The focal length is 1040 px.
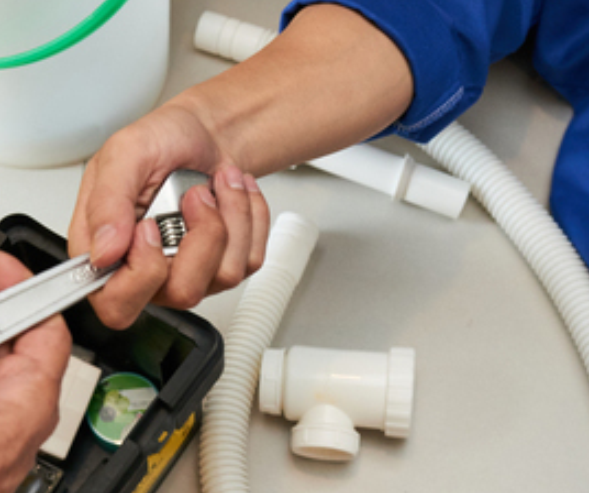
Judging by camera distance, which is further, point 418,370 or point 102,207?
point 418,370

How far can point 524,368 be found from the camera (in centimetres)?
96

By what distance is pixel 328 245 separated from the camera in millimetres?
1020

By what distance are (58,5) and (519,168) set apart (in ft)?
1.61

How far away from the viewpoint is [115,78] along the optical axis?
98 centimetres

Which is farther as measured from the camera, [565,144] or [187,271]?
[565,144]

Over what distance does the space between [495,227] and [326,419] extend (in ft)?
0.96

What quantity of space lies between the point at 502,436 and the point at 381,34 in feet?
1.22

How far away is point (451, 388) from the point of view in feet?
3.12

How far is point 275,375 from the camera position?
884 millimetres

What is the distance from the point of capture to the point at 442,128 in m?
0.93

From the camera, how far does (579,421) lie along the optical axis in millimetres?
936

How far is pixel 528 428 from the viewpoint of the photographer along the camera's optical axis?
0.93 metres

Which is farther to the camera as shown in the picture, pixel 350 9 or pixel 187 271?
pixel 350 9

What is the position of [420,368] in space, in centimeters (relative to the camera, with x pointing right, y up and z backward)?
(12, -11, -96)

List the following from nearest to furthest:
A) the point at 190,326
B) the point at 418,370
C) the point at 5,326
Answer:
1. the point at 5,326
2. the point at 190,326
3. the point at 418,370

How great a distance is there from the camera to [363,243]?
1023 millimetres

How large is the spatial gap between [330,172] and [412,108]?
218mm

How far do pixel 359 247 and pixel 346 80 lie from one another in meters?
0.26

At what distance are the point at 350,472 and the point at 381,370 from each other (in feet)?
0.31

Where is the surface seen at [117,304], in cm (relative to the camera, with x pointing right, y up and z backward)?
(-11, -4, -65)

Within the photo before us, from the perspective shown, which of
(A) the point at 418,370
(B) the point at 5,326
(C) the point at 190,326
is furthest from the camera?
(A) the point at 418,370

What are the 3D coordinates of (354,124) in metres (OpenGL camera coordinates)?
(0.05, 0.09, -0.81)
